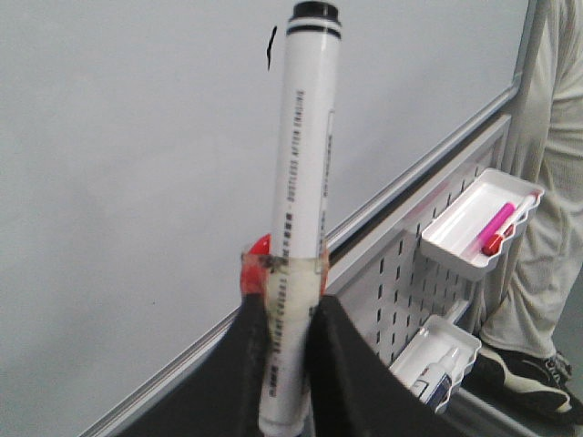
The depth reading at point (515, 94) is 612 millimeters.
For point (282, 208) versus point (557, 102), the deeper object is point (557, 102).
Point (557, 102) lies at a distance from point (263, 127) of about 670 millimeters.
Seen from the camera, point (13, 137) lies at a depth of 183 millimeters.
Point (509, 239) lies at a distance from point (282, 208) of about 539 millimeters.
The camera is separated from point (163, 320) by 279 millimeters.
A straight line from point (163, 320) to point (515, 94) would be 551 millimeters long.
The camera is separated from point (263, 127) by 284 millimeters.
